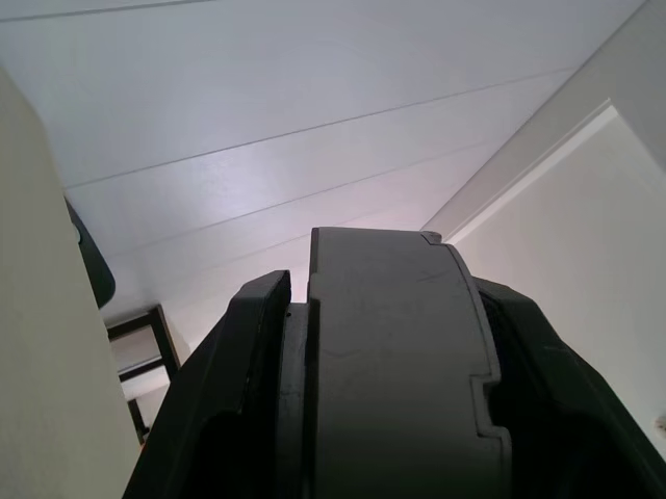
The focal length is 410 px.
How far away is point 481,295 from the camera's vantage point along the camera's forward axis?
0.274 ft

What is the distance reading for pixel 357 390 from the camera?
64 mm

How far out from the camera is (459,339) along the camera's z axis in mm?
71

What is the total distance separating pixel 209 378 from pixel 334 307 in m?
0.03

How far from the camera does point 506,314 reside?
0.07m

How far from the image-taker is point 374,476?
0.189ft

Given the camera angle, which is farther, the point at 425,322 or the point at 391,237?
the point at 391,237

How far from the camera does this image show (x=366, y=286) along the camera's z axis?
8.0 centimetres

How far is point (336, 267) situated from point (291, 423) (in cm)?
3.2

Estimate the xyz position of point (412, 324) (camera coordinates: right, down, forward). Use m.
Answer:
(0.014, 0.013, 0.073)

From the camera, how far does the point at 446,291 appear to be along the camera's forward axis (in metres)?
0.08

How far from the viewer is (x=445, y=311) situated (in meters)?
0.07

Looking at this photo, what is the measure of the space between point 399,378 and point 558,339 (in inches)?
1.15

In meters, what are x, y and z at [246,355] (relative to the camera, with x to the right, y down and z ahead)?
(-0.014, 0.017, 0.066)

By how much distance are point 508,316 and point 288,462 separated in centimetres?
4.5

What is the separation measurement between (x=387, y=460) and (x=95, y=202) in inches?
38.78

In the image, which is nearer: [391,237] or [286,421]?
[286,421]

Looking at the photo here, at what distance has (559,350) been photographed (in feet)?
0.22

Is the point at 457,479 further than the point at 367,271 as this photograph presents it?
No

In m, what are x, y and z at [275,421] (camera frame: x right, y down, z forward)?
(-0.009, 0.028, 0.067)

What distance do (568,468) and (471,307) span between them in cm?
2.9
